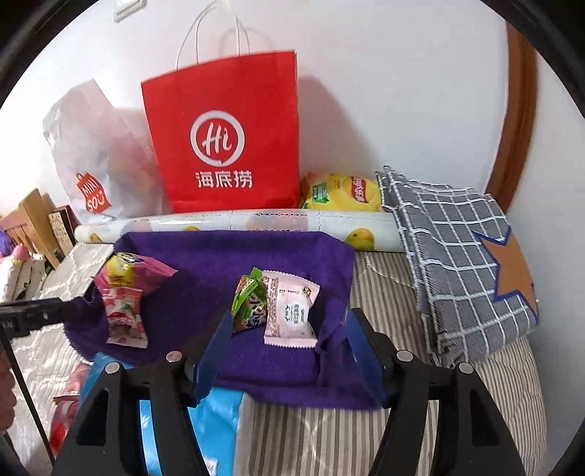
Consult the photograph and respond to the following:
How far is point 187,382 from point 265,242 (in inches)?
9.82

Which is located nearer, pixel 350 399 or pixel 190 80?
pixel 350 399

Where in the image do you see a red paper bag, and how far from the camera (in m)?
(227, 139), 0.273 m

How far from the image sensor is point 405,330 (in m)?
0.23

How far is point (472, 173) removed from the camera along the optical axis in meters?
0.36

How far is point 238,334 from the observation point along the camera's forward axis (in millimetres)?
225

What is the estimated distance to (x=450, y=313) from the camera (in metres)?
0.19

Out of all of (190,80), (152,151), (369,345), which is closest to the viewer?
(369,345)

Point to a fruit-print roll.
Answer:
[256,223]

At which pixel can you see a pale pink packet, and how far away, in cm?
[293,311], 19.8 cm

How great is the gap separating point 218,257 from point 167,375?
25.7 centimetres

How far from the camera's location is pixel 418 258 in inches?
9.12

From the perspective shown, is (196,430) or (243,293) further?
(243,293)

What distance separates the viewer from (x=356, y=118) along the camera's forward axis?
0.33 meters

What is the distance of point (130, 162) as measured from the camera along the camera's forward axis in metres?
0.30

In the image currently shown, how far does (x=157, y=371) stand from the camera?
0.06 meters

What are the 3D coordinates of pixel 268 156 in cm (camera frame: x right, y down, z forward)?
(-2.8, -13.4, 28.5)

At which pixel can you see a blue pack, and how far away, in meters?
(216, 421), 0.115 meters

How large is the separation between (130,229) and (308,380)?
35.8cm

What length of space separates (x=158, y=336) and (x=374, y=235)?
31.1 cm

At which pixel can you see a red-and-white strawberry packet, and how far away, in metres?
(124, 315), 0.201 metres

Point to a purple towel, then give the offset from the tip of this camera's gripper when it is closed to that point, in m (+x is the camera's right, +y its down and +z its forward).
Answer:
[219, 256], offset (-0.099, -0.033, 0.179)

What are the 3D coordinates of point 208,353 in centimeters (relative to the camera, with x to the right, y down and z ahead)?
(-3.1, 3.8, 7.7)
